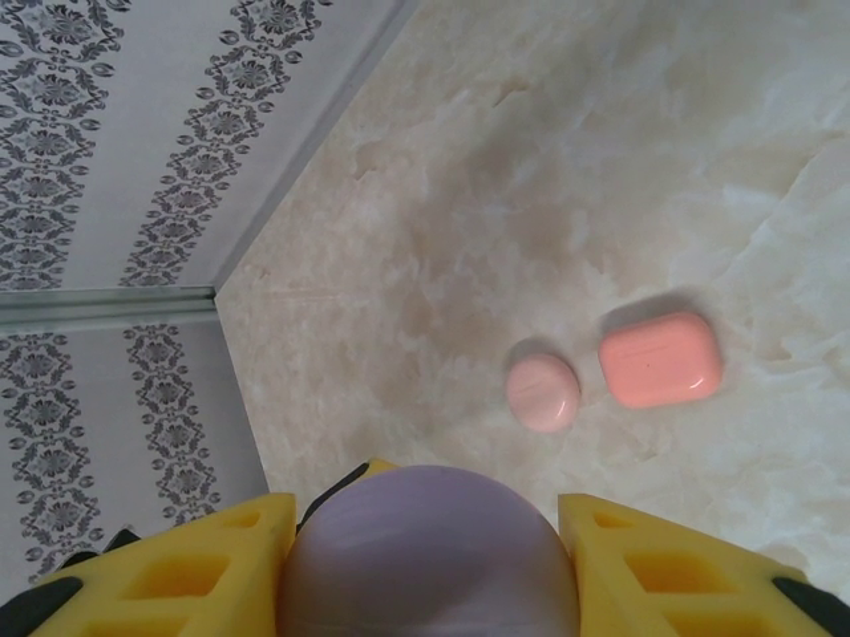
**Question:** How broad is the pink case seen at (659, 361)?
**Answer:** 57 mm

